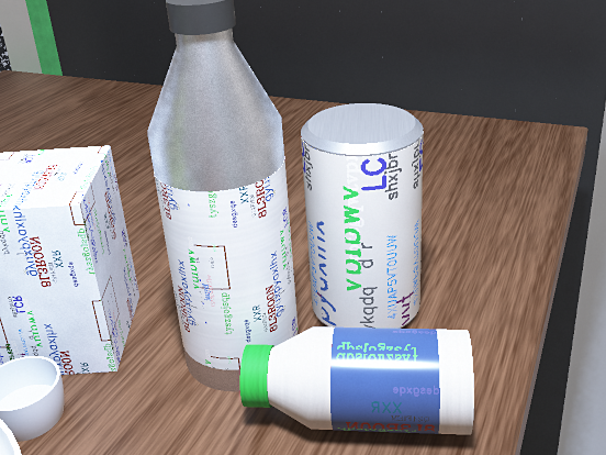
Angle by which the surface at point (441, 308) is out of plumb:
90 degrees
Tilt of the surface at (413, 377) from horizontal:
45 degrees
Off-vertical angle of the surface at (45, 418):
8 degrees
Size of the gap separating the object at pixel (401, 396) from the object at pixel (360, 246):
3 cm
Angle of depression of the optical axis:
30 degrees
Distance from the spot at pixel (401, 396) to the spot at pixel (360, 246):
9 cm
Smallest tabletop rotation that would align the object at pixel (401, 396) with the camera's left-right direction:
6 degrees
